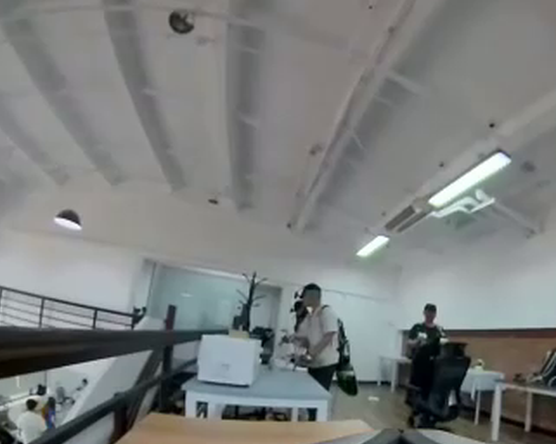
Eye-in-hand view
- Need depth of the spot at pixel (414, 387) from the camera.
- 206 centimeters.
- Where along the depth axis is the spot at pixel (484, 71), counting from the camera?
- 183 centimeters.
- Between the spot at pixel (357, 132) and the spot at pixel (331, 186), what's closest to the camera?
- The spot at pixel (357, 132).
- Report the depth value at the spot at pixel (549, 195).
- 219 centimeters.
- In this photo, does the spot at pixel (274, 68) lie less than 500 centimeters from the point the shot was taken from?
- Yep.
